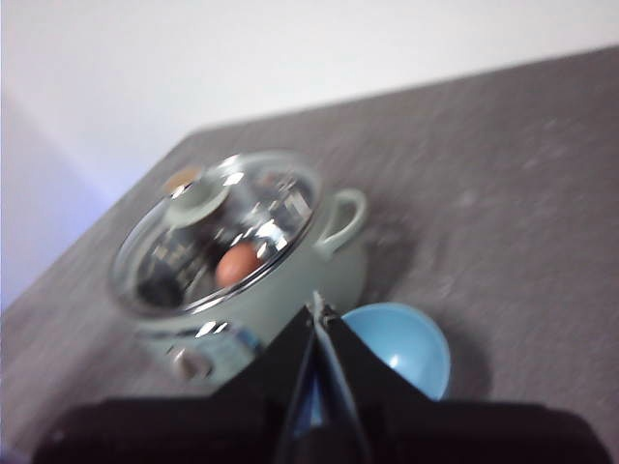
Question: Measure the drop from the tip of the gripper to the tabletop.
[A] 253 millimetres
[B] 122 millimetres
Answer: A

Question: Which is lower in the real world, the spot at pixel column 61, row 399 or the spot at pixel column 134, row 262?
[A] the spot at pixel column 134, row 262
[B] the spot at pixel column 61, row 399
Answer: B

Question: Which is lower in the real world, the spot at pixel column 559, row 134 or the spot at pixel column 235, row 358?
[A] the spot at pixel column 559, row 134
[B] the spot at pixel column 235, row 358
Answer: A

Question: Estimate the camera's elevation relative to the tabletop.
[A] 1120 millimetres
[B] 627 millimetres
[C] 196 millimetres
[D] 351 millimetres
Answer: D

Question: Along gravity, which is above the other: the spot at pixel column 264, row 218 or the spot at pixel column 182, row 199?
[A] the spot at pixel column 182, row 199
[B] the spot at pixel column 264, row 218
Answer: A

